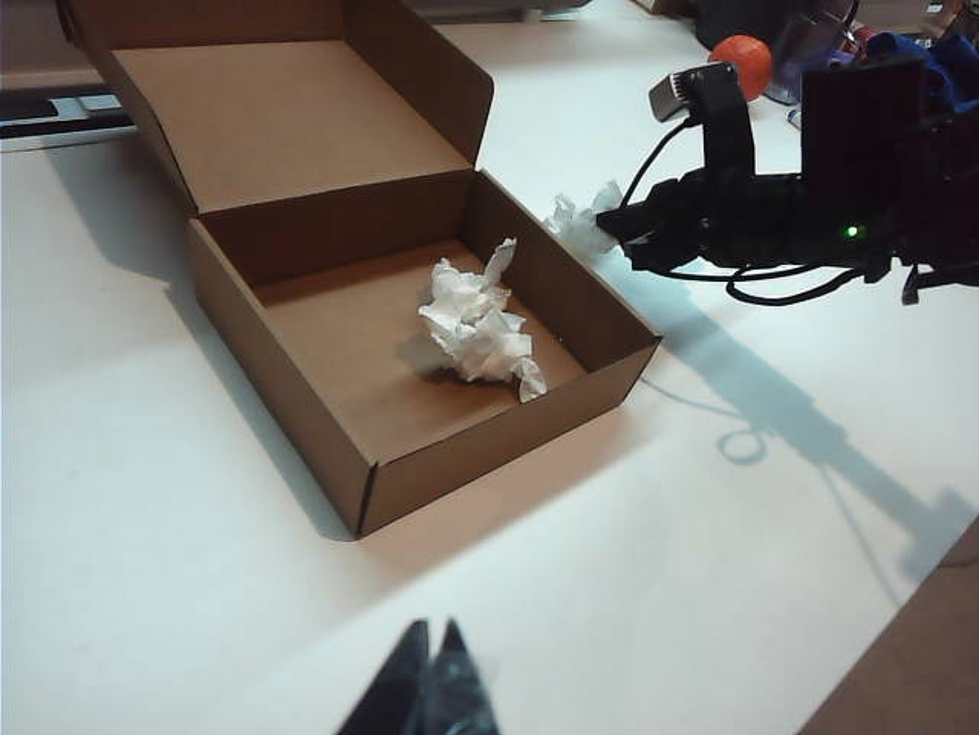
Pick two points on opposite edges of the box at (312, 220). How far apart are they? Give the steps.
True span ≈ 22.6 cm
Edge pixels: (197, 296), (488, 106)
Span in pixels = √((488 - 197)² + (296 - 106)²) = 348 px
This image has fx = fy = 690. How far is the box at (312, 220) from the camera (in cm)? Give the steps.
Depth = focal length · true span / span in pixels = 690 · 22.6 / 348 = 44.8 cm
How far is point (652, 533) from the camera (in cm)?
39.4
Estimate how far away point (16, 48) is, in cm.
50.8
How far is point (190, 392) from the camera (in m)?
0.37
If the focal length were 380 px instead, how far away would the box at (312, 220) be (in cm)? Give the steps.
Depth = focal length · true span / span in pixels = 380 · 22.6 / 348 = 24.7 cm
